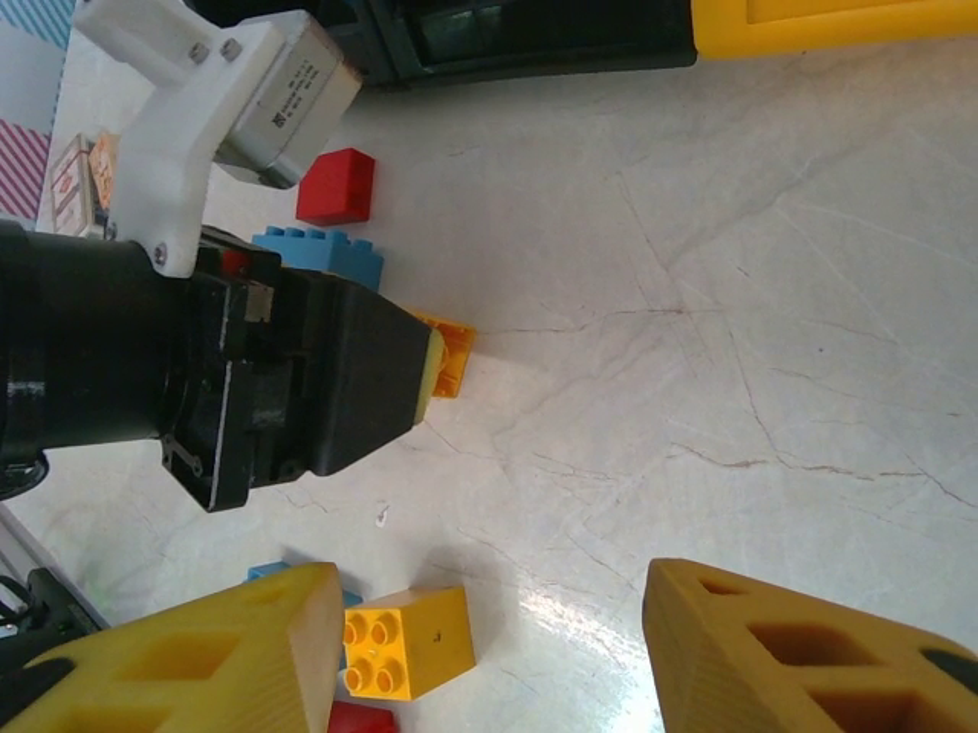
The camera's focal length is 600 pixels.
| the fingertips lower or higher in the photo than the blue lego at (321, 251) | lower |
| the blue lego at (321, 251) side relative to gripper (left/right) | left |
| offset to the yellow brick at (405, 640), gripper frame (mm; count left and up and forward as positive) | 29, -109, 81 |
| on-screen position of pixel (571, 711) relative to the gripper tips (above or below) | below |
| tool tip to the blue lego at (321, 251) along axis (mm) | 194 |
